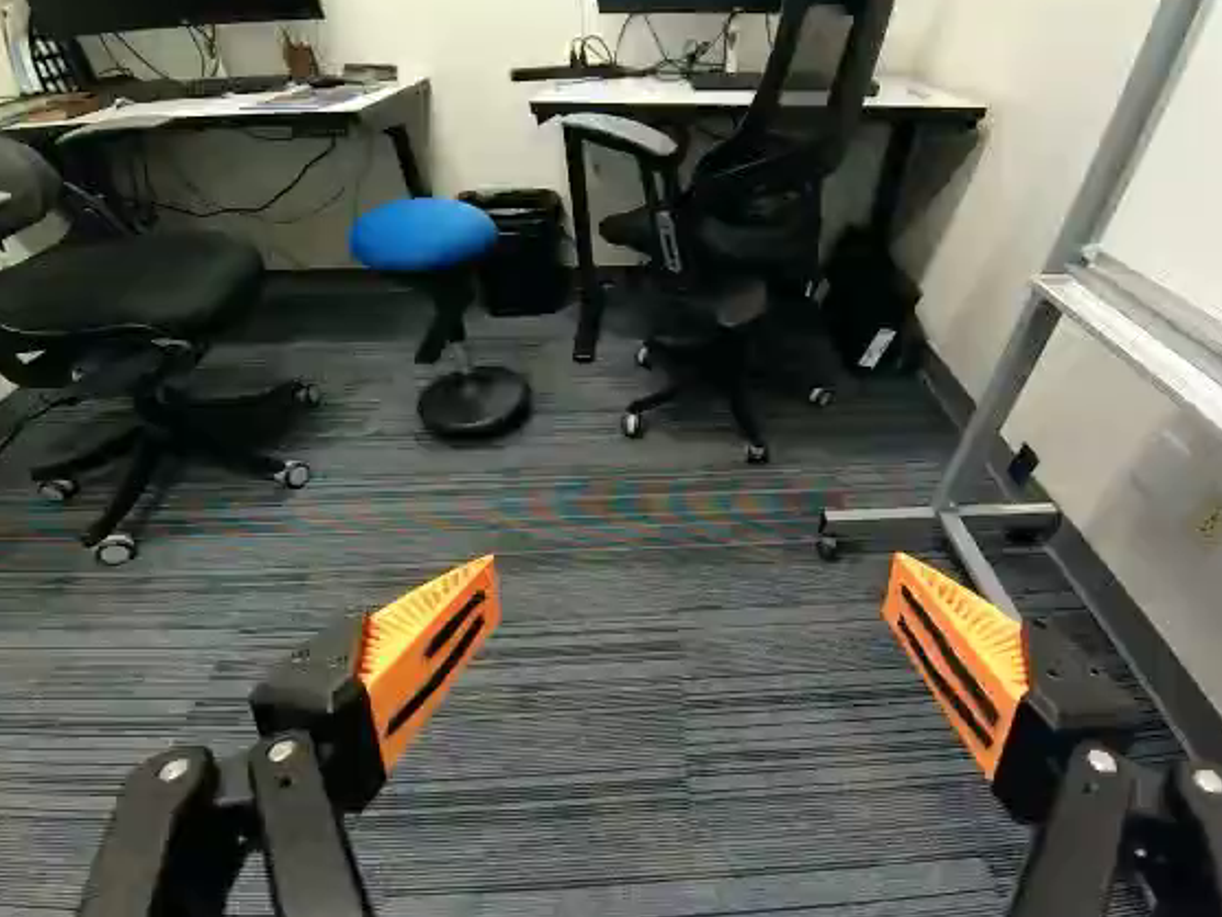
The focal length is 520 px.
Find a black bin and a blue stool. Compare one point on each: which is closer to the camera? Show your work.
Black bin: at (525, 275), depth ≈ 200.0 cm
Blue stool: at (428, 242), depth ≈ 111.7 cm
Comparison: 111.7 < 200.0
Closer: blue stool
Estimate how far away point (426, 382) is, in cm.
174.2
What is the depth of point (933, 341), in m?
1.720
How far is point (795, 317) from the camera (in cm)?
211.2
